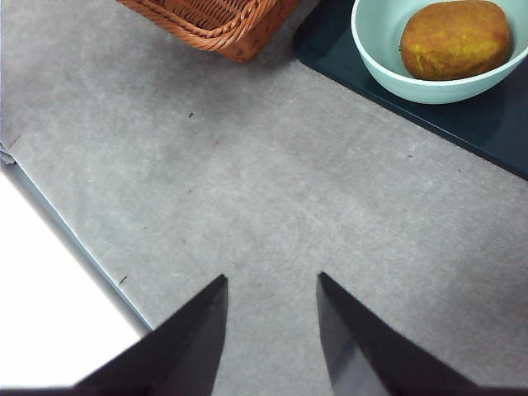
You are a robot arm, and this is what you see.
**Question:** Which image direction, right or left, takes a centred tool away from the bowl at pixel [378, 24]?
[A] right [B] left
**Answer:** B

**Question:** Would the orange-brown fruit at pixel [454, 40] survive a crop that discards the left half of the image?
[A] yes [B] no
**Answer:** A

**Question:** Reading the photo right to left like a line of Arabic text, do you come to the orange-brown fruit at pixel [454, 40] after or before the photo's centre?
[A] after [B] before
**Answer:** B

**Question:** For a grab at the centre of this view, which way should the robot correct to get the bowl at pixel [378, 24], left or right?
[A] left [B] right
**Answer:** B

